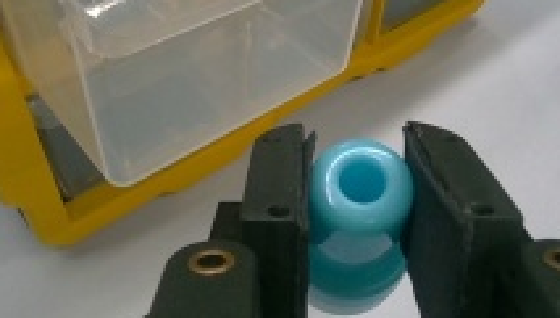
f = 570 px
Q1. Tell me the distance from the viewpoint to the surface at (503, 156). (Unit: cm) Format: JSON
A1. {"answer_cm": 37.8}

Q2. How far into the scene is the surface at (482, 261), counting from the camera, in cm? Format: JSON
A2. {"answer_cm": 7.4}

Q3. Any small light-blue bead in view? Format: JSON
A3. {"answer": true}

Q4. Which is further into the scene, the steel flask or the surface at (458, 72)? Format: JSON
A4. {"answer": null}

